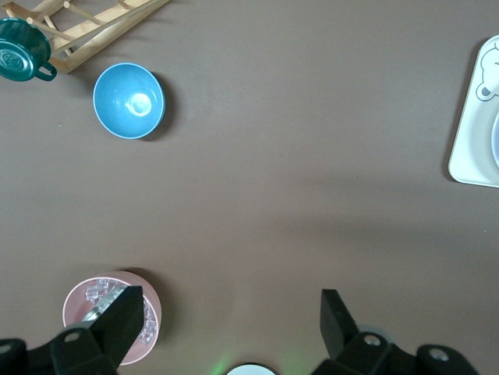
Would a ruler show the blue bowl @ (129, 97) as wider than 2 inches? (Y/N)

Y.

